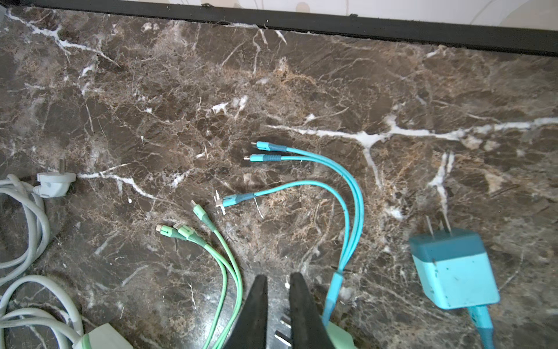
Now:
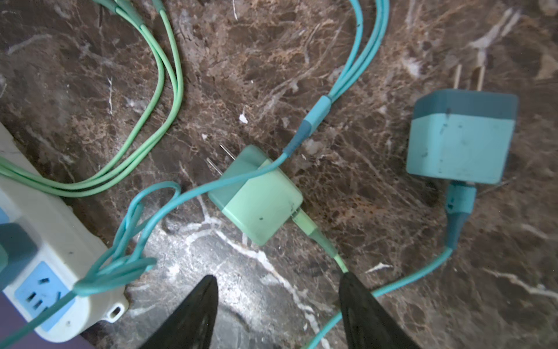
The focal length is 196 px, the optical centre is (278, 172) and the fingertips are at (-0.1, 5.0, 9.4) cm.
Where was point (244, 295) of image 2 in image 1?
out of view
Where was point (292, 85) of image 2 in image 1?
[315, 251]
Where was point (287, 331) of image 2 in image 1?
out of view
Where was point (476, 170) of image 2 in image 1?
[476, 297]
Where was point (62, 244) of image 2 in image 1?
out of view
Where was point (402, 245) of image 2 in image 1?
out of view
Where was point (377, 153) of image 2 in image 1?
[397, 283]
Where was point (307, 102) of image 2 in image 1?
[329, 260]
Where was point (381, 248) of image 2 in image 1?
out of view
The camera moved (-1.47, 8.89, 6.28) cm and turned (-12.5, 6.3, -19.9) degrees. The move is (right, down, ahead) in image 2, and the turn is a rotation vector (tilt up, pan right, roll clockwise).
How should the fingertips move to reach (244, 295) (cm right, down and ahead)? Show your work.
Same point in image 1: out of view, so can't triangulate
Estimated depth ~ 14.6 cm
Right of the camera ~ -2.5 cm
Down from the camera ~ 8.6 cm
From the fingertips = (right, down, depth) - fingertips = (-2.5, 8.6, 14.6) - (-0.1, 5.0, 9.4) = (-2.4, 3.6, 5.2) cm
Is that point where the fingertips would close? no
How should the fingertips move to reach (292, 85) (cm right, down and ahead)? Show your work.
Same point in image 1: (315, 251)
Lens distortion: small, but non-square pixels can throw off triangulation
Estimated depth ~ 13.5 cm
Right of the camera ~ 1.0 cm
Down from the camera ~ -5.6 cm
From the fingertips = (right, down, depth) - fingertips = (1.0, -5.6, 13.5) - (-0.1, 5.0, 9.4) = (1.1, -10.6, 4.1) cm
Is that point where the fingertips would close? no
